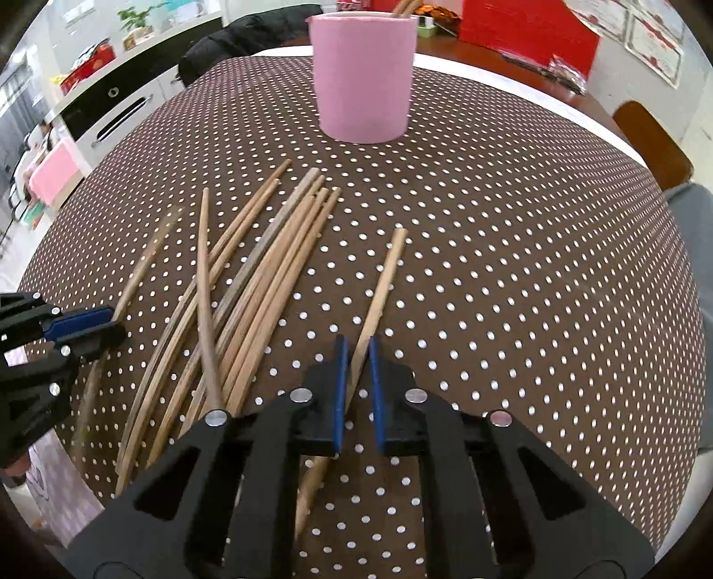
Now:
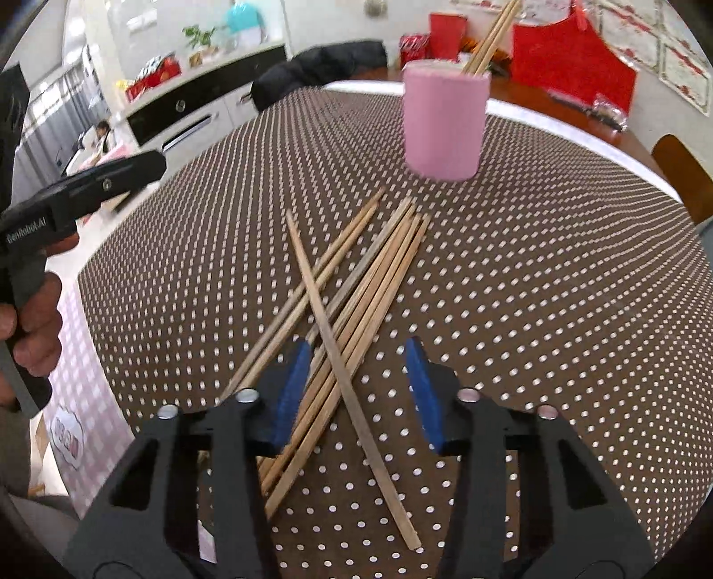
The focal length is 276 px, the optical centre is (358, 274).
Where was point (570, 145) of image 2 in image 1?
[519, 102]
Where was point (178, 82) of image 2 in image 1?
[110, 68]
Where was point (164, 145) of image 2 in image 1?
[99, 135]
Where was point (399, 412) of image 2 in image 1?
hidden
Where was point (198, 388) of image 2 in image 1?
[110, 411]
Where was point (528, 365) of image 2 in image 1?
[464, 374]
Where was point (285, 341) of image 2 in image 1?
[177, 356]
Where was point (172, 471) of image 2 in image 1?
on the gripper
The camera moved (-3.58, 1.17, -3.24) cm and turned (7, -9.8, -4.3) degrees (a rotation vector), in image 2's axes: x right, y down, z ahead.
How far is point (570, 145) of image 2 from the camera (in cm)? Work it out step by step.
Match in image 1: (519, 102)
Lens distortion: too large to triangulate
Estimated depth ≈ 29.4 cm
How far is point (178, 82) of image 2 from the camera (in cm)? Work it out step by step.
Match in image 1: (110, 68)
Lens distortion: too large to triangulate
Estimated depth ≈ 69.9 cm
